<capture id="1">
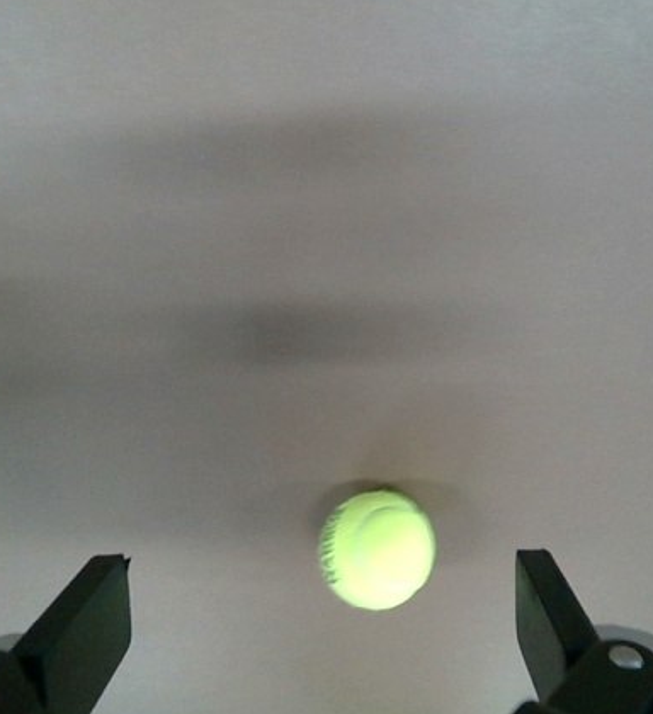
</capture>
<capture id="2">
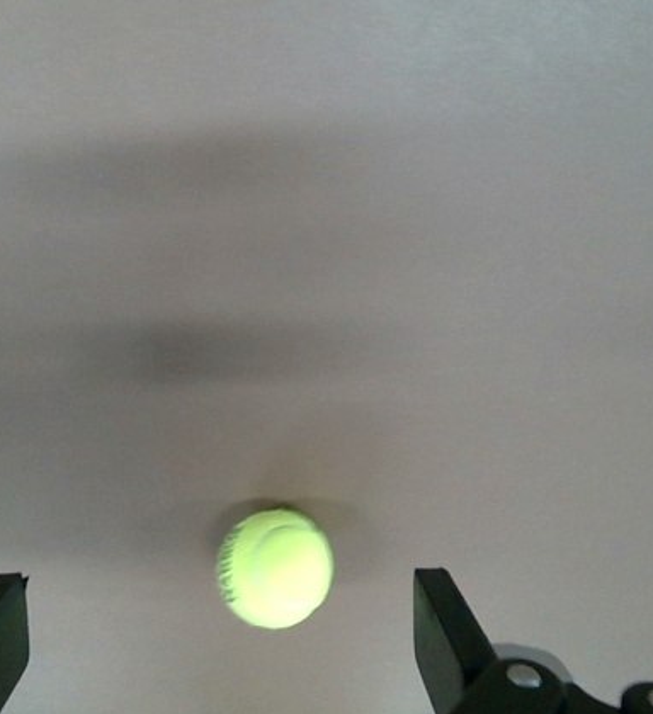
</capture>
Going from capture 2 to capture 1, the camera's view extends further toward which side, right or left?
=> Left.
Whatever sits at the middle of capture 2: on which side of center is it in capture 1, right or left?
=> Right.
